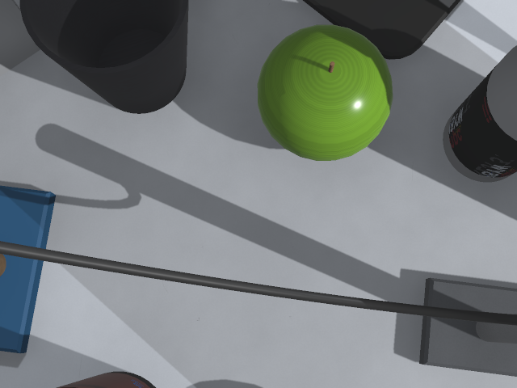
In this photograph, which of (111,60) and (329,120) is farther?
(111,60)

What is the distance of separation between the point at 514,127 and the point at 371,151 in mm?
116

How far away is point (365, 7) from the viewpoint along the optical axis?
45.4 cm

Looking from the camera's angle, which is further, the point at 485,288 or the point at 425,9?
the point at 425,9

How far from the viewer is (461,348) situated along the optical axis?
40.5 centimetres

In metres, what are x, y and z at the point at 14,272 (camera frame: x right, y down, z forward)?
(-0.151, 0.049, 0.415)

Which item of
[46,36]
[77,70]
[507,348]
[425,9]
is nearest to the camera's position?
[77,70]

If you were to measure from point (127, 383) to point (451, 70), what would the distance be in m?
0.291

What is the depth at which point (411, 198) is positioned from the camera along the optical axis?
0.438 meters

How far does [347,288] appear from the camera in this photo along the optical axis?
0.427 meters

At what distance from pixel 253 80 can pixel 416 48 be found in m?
0.112

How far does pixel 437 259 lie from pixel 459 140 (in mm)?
78

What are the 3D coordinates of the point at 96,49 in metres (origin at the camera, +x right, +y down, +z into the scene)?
(-0.108, -0.096, 0.446)

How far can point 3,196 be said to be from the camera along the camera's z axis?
0.425 m

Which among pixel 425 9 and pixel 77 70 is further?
pixel 425 9

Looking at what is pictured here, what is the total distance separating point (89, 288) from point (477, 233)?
25.3 centimetres

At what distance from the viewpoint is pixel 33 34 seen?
34.7 centimetres

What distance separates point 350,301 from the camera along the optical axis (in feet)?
0.996

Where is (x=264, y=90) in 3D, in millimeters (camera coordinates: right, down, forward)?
(4, -61, 394)

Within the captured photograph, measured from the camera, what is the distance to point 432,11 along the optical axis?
0.453 meters

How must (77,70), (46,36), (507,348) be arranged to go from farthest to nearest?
1. (507,348)
2. (46,36)
3. (77,70)

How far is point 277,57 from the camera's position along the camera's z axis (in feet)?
1.279

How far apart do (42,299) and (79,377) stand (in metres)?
0.055
